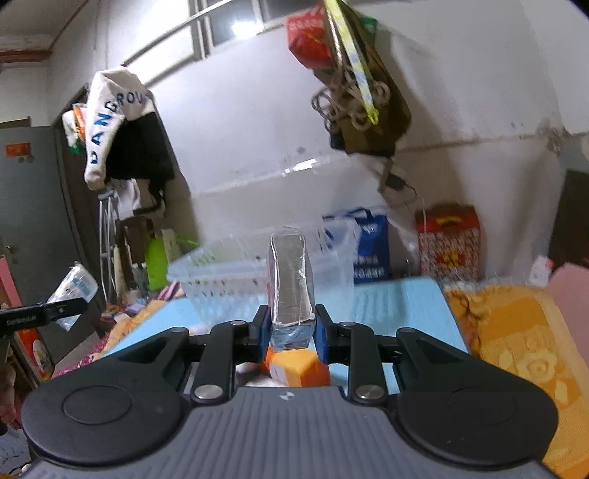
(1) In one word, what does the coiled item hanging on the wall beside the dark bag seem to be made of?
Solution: Rope
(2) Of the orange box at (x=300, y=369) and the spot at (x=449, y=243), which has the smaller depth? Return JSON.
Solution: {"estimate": "orange box"}
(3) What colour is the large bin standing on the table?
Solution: The large bin is white.
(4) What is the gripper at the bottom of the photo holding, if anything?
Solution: It is holding a clear, shiny object that looks like a plastic bottle or wrapped packet.
